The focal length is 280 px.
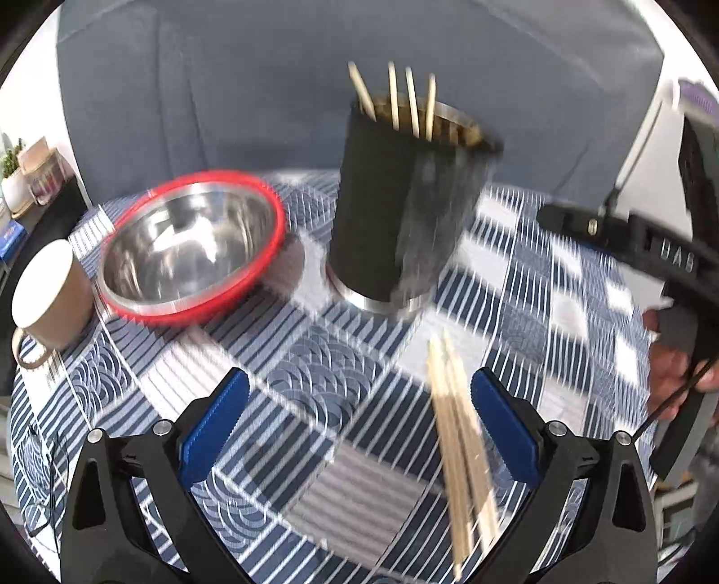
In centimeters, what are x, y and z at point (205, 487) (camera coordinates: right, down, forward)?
(-10.5, 13.3, 13.2)

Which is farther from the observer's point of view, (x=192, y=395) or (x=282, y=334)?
(x=282, y=334)

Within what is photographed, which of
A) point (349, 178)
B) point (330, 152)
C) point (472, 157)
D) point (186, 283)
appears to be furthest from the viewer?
point (330, 152)

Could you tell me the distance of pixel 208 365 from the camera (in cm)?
18.9

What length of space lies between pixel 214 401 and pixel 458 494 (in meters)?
0.181

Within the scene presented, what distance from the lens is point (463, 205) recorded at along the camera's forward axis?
161 millimetres

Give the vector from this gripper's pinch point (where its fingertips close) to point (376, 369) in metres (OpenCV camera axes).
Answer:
(0.015, 0.026, 0.083)

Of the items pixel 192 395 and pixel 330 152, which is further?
pixel 330 152

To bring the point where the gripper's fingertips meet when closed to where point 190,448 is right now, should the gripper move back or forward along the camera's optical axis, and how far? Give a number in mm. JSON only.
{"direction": "back", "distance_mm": 72}

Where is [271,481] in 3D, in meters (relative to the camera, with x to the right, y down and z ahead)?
(-0.058, 0.126, 0.147)

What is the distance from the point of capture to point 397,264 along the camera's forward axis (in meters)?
0.192

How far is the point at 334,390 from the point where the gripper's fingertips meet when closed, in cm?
7.9

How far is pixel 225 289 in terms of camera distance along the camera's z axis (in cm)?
16.3

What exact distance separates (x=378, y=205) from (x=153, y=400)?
220mm

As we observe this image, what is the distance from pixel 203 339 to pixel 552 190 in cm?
68.2

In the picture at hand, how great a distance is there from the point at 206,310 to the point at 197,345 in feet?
0.197

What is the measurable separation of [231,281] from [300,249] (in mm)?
119

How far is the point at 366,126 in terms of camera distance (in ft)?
0.440

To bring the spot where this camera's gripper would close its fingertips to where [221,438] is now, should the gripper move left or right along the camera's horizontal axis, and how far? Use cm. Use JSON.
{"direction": "left", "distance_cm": 4.7}

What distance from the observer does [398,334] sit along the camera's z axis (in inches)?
9.30

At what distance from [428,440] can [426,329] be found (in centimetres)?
9.9

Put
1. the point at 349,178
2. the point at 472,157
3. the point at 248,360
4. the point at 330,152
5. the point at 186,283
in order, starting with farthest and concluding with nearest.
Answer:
the point at 330,152 → the point at 186,283 → the point at 248,360 → the point at 349,178 → the point at 472,157

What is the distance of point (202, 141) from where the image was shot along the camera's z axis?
11.17 inches

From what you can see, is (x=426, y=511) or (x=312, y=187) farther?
(x=312, y=187)

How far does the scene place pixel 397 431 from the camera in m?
0.184

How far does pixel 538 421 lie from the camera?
67 millimetres

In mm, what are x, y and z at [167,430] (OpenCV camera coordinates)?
(-57, 41, 60)
